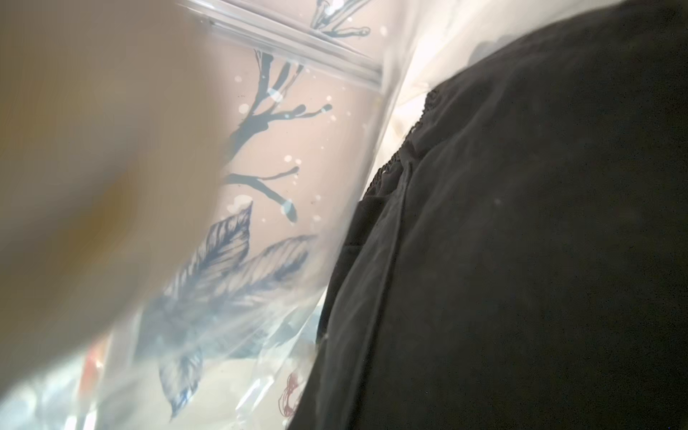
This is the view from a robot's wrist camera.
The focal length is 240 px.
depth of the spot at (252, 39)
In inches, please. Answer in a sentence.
Along the camera's viewing axis, the spot at (252, 39) is 18 in out.

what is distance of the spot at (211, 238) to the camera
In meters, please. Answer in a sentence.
In this image, the depth of the spot at (211, 238) is roughly 0.42 m.

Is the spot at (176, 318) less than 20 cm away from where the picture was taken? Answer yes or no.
No.

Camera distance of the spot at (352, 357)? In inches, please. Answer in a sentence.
The camera sees the spot at (352, 357) at a depth of 3 in.

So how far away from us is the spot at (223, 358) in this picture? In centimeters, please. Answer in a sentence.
The range from the camera to the spot at (223, 358) is 41 cm.

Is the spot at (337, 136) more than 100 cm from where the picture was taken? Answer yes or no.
No.

